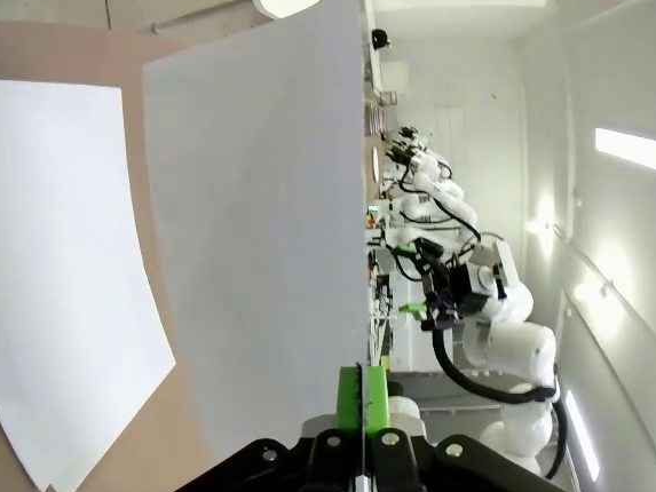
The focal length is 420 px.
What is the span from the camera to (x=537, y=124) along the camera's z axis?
4291 mm

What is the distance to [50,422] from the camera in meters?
0.246

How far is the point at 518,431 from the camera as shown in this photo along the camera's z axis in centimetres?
78.3

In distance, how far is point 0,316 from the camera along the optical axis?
217mm

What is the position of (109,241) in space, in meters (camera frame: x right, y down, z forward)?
(-0.198, -0.005, 0.339)

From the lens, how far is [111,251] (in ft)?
1.122

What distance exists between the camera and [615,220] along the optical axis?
2.851 metres

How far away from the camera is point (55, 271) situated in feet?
0.897

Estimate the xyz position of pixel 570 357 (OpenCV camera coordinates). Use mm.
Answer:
(2521, 1146, 3683)

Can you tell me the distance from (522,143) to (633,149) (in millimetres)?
2230

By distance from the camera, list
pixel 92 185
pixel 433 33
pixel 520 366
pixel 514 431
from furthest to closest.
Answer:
pixel 433 33 > pixel 514 431 > pixel 520 366 > pixel 92 185

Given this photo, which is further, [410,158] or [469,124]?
[469,124]

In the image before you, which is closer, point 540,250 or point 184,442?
point 184,442

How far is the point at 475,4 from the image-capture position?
3523 millimetres

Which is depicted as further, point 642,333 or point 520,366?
point 642,333

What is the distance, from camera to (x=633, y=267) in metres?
2.584

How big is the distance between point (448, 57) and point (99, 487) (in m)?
5.159

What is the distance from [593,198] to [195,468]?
150.93 inches

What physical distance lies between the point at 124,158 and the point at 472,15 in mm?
4535

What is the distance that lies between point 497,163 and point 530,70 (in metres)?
1.254

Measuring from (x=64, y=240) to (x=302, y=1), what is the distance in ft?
3.325

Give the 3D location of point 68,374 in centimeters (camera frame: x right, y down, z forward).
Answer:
(-20.9, 10.0, 27.4)

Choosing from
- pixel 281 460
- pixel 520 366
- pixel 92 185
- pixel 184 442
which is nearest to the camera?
pixel 281 460
